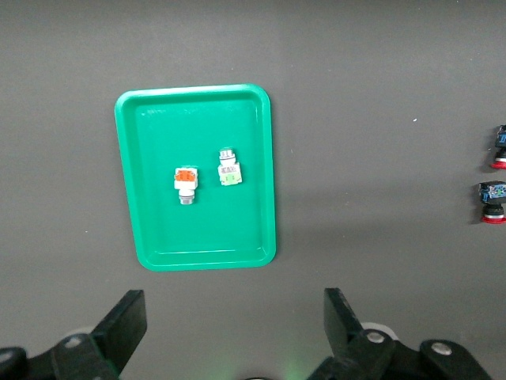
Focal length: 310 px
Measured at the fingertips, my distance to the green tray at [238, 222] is four hundred twenty-six millimetres.
